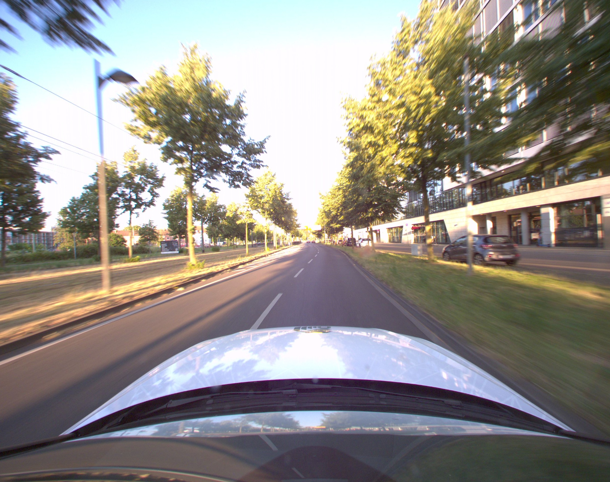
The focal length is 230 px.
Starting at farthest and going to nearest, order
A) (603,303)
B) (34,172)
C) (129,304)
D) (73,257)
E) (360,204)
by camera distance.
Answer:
(73,257), (360,204), (34,172), (129,304), (603,303)

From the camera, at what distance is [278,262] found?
15.3 m

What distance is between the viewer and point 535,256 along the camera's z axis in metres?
12.8

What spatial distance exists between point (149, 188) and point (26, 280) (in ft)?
48.0

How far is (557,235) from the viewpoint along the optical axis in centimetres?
1804

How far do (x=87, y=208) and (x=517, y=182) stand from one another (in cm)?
5152

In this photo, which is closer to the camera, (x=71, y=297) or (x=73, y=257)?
(x=71, y=297)

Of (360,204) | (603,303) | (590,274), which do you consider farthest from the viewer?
(360,204)

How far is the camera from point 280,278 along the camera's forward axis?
8.89 meters

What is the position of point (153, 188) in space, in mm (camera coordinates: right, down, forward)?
(-15509, -5042, 22655)

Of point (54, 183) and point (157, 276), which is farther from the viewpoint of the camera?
point (54, 183)

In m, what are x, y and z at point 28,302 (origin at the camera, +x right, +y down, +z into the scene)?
(-7.10, 1.57, 5.78)

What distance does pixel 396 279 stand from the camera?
6836mm

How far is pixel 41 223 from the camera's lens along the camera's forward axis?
24.1 m

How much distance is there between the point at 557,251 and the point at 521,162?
1393 cm

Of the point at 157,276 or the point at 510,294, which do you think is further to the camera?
the point at 157,276

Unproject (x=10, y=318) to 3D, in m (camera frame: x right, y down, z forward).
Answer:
(-5.52, 1.44, 4.22)

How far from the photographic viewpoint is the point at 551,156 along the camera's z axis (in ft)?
16.8

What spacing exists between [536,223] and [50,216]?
53096mm

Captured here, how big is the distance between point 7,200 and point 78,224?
719 cm

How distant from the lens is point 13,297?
21.3 ft

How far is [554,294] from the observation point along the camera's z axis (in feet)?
14.8

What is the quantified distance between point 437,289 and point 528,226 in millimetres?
23113
